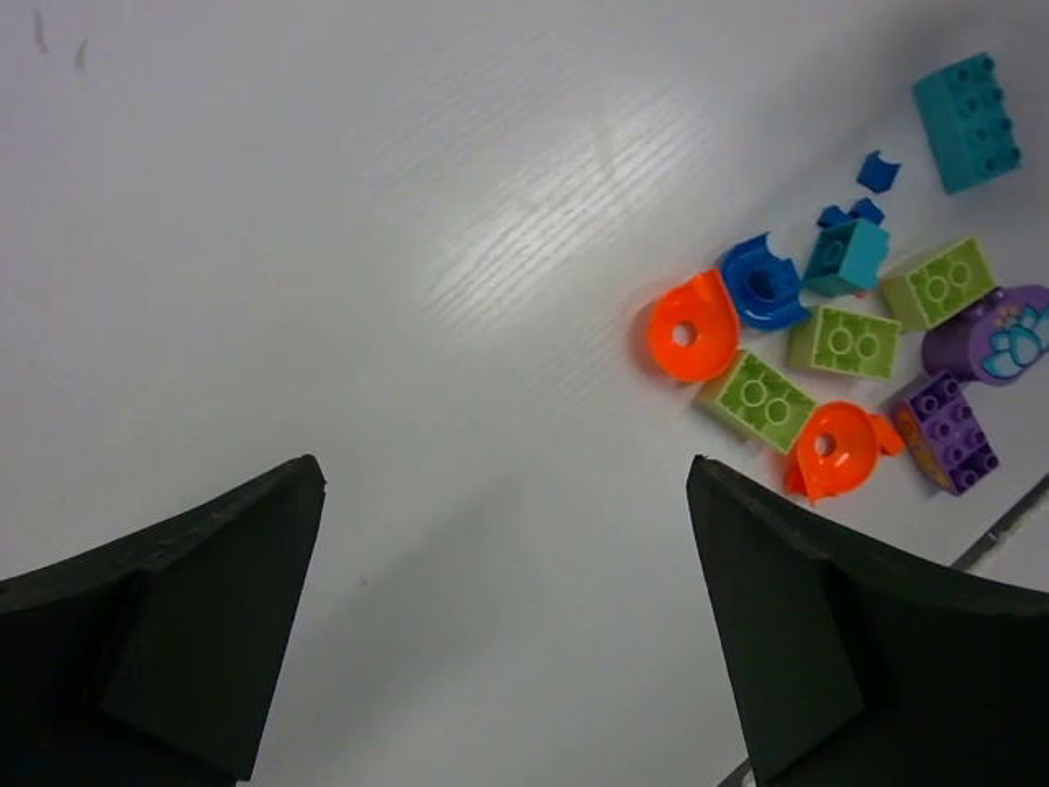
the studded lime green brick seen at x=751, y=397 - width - 3.5 cm
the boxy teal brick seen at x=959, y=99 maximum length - 6.2 cm
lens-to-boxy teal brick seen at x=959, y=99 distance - 33.1 cm
